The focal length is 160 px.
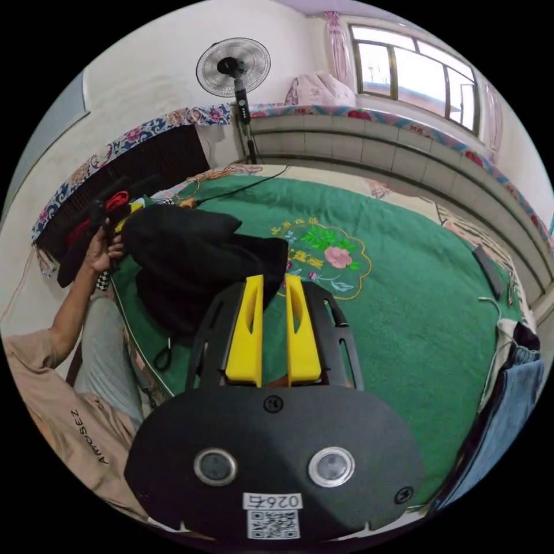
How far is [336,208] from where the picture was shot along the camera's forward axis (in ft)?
1.526

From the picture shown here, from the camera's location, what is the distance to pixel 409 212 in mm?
417

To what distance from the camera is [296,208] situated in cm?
50.4

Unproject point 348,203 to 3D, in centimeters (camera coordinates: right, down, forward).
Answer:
(23.3, -25.2, 47.0)

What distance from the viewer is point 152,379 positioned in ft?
0.830

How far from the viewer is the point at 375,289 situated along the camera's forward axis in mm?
301

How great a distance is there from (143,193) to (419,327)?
0.988 metres

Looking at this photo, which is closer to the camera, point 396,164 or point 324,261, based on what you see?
point 324,261

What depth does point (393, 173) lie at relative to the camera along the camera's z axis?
839mm

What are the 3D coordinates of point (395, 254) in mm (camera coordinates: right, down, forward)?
(295, -67, 344)

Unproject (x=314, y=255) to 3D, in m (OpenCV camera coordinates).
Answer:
(0.087, -0.060, 0.378)

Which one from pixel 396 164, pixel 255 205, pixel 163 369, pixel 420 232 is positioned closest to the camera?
pixel 163 369

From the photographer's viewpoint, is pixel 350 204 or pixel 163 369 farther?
pixel 350 204

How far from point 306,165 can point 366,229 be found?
114.3 centimetres

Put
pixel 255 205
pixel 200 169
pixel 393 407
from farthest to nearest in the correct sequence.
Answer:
pixel 200 169, pixel 255 205, pixel 393 407

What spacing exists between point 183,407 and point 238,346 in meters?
0.036

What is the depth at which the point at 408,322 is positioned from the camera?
0.812ft

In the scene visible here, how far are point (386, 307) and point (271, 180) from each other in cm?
65.3

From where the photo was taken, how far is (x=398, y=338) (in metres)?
0.236

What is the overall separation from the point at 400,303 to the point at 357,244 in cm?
17.9

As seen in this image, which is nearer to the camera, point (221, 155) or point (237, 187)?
point (237, 187)

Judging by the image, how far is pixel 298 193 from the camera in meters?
0.539

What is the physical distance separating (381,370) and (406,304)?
147 millimetres
